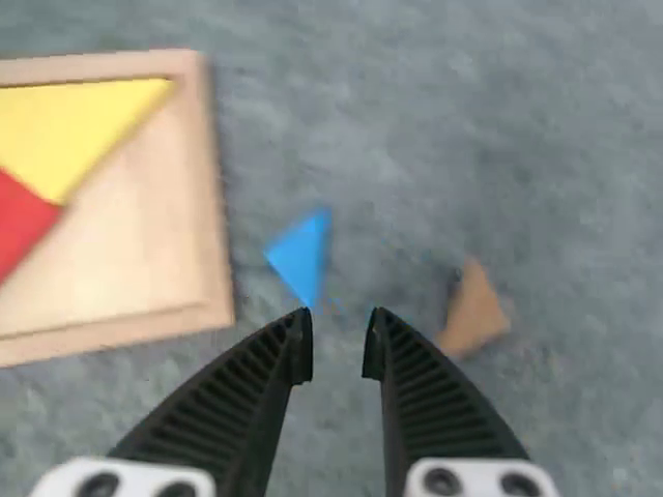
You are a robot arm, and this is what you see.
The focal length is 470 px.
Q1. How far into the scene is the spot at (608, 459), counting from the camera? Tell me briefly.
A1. 219 mm from the camera.

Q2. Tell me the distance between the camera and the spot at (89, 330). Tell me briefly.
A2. Maybe 193 mm.

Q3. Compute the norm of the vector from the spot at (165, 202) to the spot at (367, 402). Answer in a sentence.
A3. My estimate is 124 mm.

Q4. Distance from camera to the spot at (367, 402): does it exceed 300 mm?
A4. No

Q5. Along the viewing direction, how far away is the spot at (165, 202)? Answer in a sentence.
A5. It's about 204 mm away.

